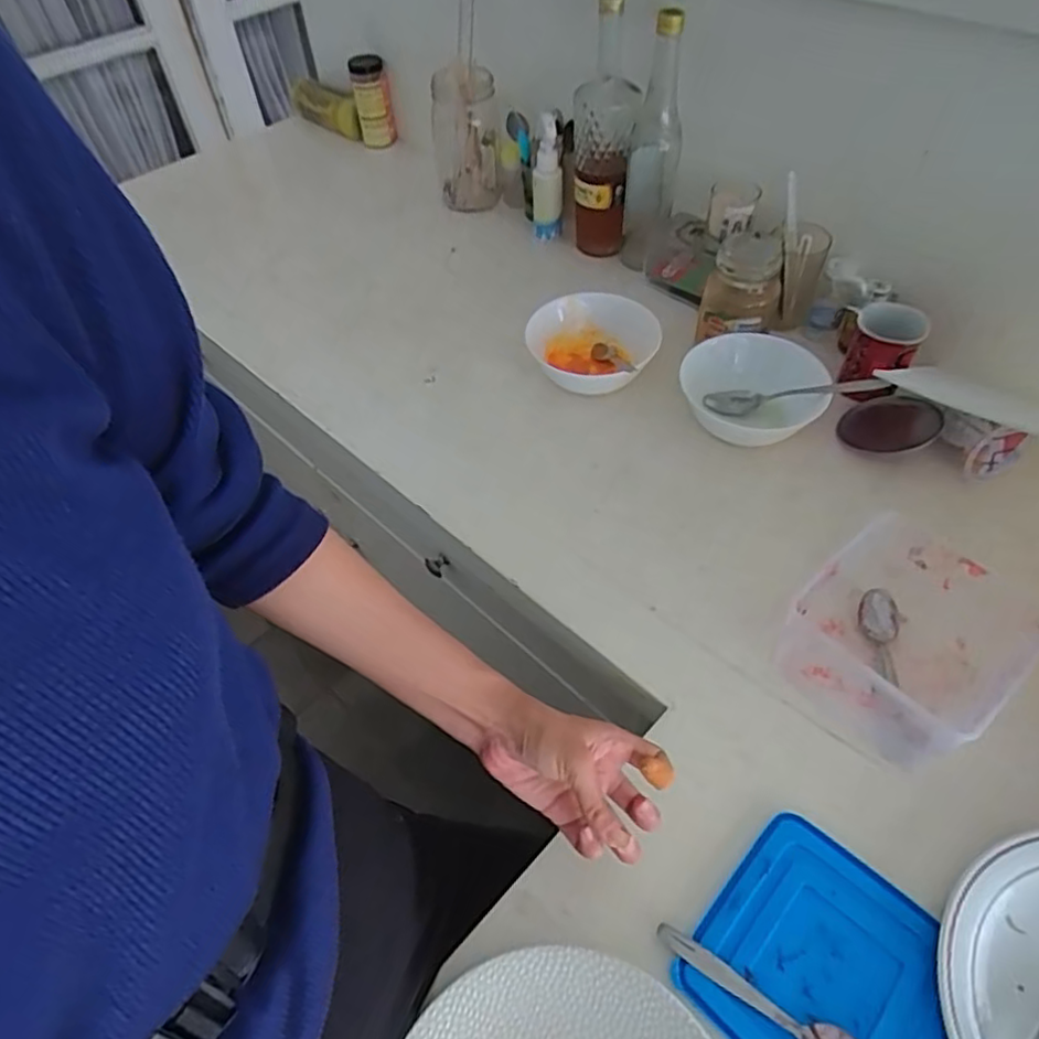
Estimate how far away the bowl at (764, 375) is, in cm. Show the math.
Endpoints: (678, 380), (831, 380)
Actual size ≈ 15.5 cm
Apparent size = 831 - 678 = 153 px
Focal length ≈ 690 px
Distance = focal length * actual size / apparent size = 690 * 15.5 / 153 = 69.9 cm
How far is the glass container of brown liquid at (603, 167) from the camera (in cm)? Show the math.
Endpoints: (607, 76), (607, 257)
Actual size ≈ 21.5 cm
Apparent size = 257 - 76 = 181 px
Distance = focal length * actual size / apparent size = 690 * 21.5 / 181 = 82.0 cm
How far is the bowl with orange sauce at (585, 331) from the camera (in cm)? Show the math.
Endpoints: (524, 340), (662, 340)
Actual size ≈ 15.1 cm
Apparent size = 662 - 524 = 138 px
Distance = focal length * actual size / apparent size = 690 * 15.1 / 138 = 75.5 cm
